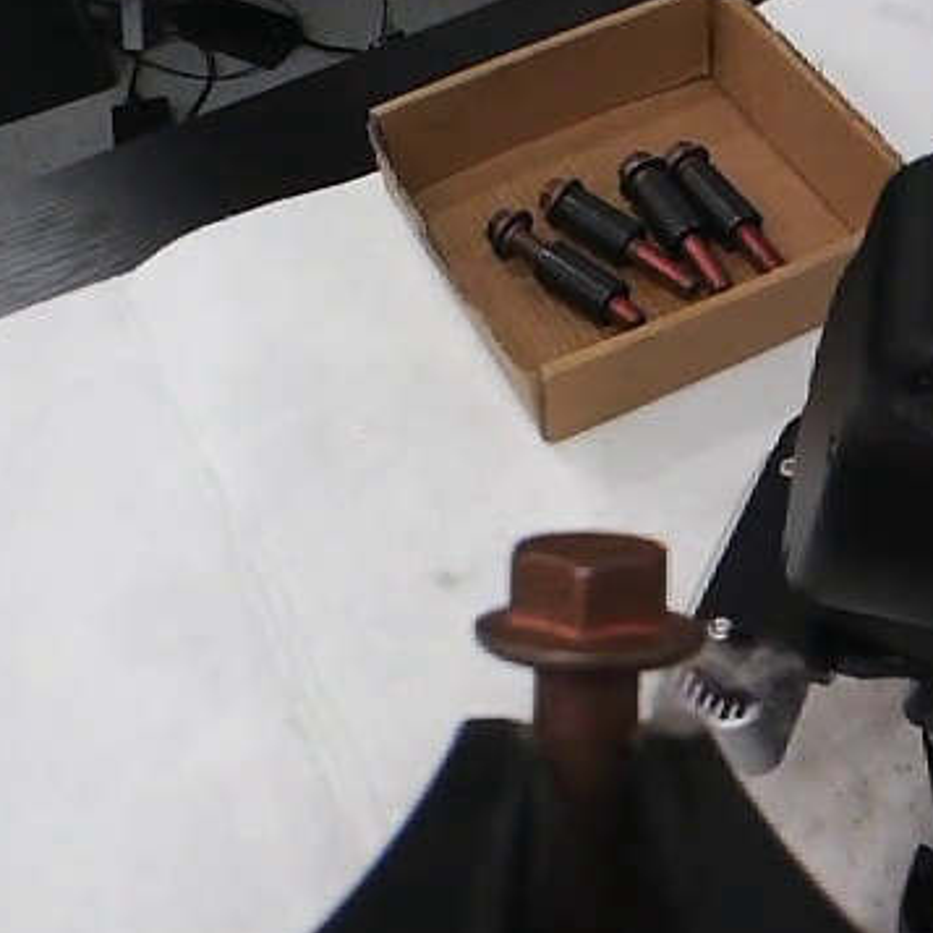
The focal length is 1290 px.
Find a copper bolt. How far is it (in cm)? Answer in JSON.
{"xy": [586, 620], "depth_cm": 10.6}
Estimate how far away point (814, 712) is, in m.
0.382
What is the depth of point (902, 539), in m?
0.186
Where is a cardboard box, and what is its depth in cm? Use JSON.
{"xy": [691, 64], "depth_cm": 54.5}
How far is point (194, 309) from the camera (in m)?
0.495
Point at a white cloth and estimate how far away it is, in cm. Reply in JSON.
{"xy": [103, 589], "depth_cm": 42.4}
